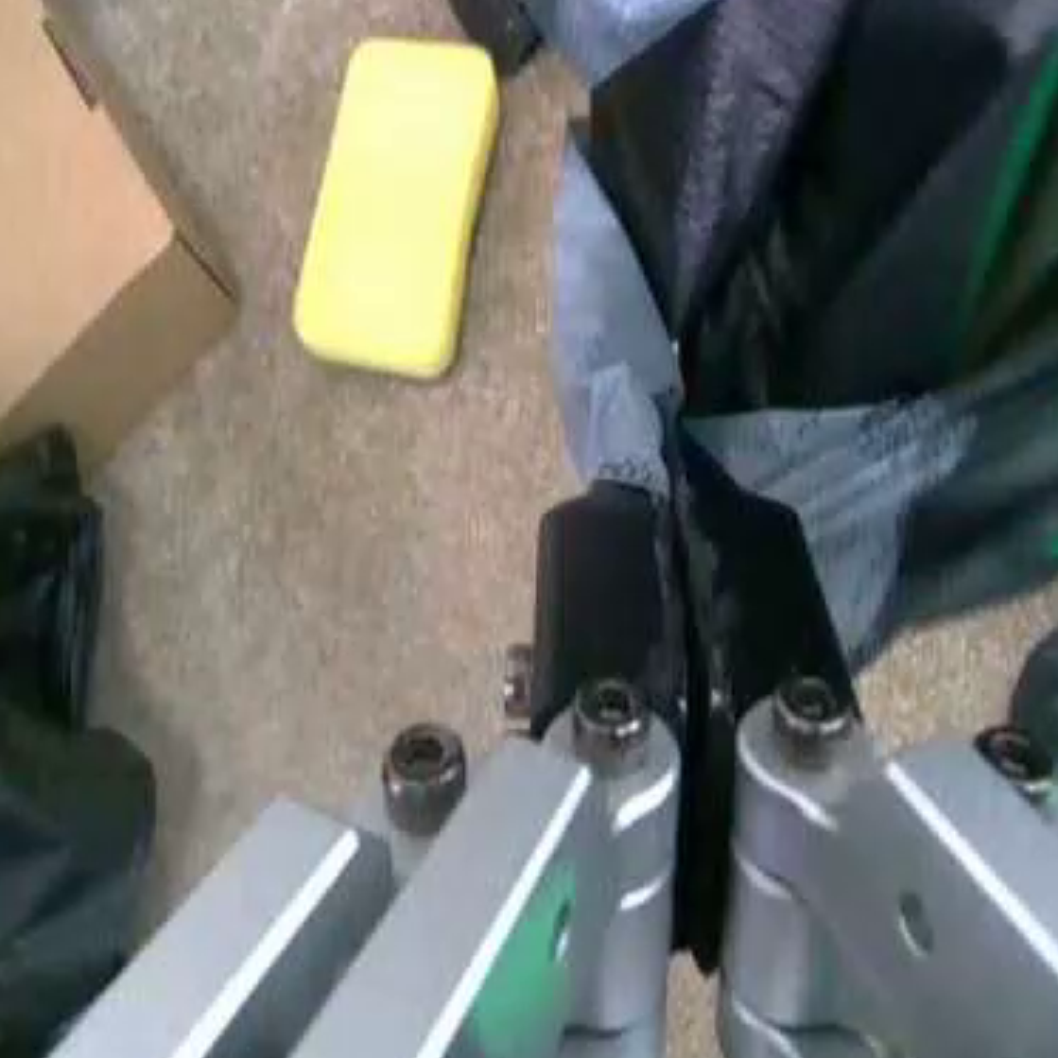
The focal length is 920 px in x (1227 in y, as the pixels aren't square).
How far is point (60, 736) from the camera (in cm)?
32.9
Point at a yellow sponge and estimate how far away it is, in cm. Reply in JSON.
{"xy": [384, 276], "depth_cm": 37.9}
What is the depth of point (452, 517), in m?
0.374
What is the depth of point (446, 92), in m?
0.389
